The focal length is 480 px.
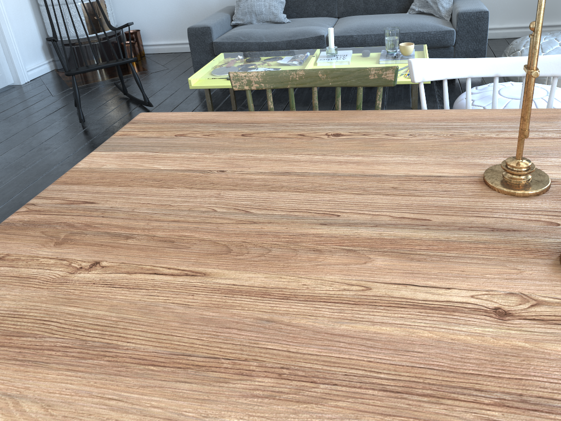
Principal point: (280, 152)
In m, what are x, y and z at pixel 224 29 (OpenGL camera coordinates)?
(-0.50, 1.09, -4.28)

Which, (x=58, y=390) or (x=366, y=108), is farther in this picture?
(x=366, y=108)

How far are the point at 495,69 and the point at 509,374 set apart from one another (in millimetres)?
931

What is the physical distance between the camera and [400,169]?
0.99 meters

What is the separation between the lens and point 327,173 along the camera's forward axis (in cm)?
100

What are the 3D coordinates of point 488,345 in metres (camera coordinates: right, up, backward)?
(0.25, -0.23, -0.57)

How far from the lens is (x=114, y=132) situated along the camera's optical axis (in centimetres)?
334

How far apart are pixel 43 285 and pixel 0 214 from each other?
1987 millimetres

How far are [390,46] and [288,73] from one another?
177cm

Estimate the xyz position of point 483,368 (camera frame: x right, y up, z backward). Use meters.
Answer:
(0.23, -0.24, -0.54)

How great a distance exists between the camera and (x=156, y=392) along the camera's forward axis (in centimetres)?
56

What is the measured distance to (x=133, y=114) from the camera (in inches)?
143

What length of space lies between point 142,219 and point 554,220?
2.34ft

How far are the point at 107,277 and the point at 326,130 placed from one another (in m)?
0.64

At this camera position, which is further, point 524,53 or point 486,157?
point 524,53

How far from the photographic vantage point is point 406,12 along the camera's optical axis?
4.26 meters

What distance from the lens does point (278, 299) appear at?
2.22 feet

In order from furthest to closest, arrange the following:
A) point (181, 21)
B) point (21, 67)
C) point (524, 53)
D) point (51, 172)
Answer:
1. point (181, 21)
2. point (21, 67)
3. point (524, 53)
4. point (51, 172)

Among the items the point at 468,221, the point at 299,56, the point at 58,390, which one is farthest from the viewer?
the point at 299,56

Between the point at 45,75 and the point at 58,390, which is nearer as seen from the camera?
the point at 58,390

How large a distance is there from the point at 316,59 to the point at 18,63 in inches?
300

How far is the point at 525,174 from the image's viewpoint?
0.87m

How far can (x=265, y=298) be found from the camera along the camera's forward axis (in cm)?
68
